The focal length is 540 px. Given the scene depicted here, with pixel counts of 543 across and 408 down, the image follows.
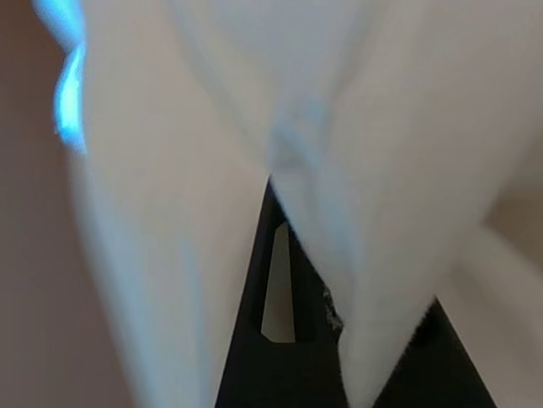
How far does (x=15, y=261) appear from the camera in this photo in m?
1.466

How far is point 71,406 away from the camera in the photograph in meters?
1.359

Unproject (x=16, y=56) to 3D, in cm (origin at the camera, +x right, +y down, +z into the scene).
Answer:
(-81.7, -47.2, 175.9)

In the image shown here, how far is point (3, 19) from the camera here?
1.808 meters

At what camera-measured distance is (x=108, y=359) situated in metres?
1.445

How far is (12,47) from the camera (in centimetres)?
177.1

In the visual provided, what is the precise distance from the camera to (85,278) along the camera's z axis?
1.520m

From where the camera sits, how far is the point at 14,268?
1459mm

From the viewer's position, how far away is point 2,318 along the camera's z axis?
4.568ft

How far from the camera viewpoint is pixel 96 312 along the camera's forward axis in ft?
4.885

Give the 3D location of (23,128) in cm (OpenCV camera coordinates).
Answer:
(-74.5, -22.8, 165.7)

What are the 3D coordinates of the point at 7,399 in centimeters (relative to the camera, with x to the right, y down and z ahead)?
(-63.2, 46.9, 131.3)
